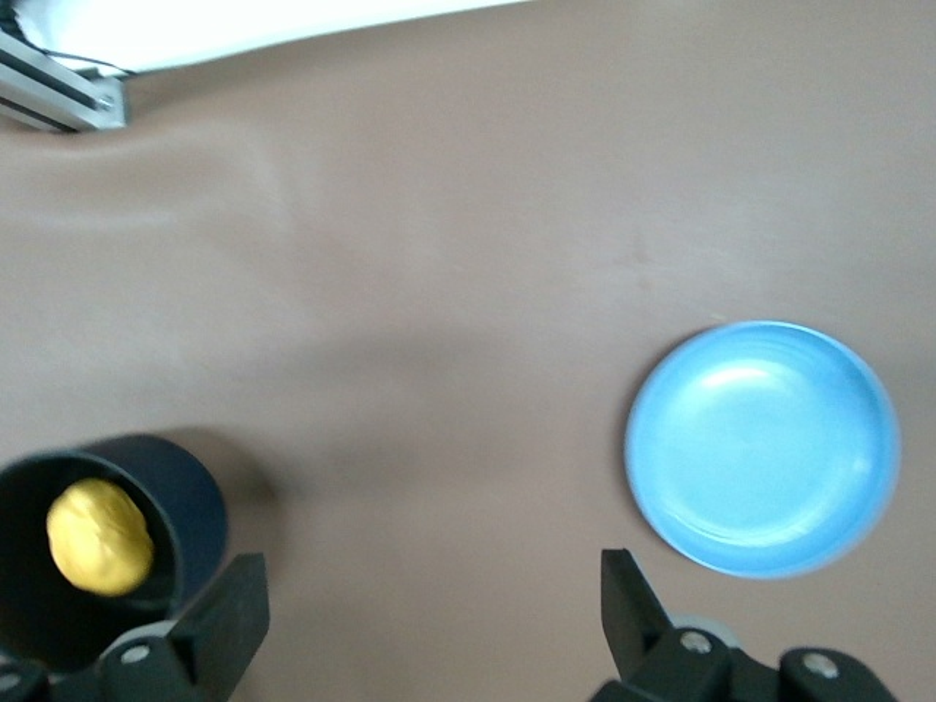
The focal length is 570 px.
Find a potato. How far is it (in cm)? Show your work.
Pixel: (100, 538)
Edge pixels: (79, 482), (117, 596)
Size in the image = sqrt((117 - 79)^2 + (596 - 482)^2) = 120 px
True size ≈ 9.6 cm
Depth = focal length * true size / size in the image = 570 * 9.6 / 120 = 45.6 cm
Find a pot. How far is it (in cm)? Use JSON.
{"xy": [190, 511], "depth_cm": 42.7}
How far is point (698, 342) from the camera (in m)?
0.428
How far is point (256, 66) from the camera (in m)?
0.455
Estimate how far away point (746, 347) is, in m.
0.438
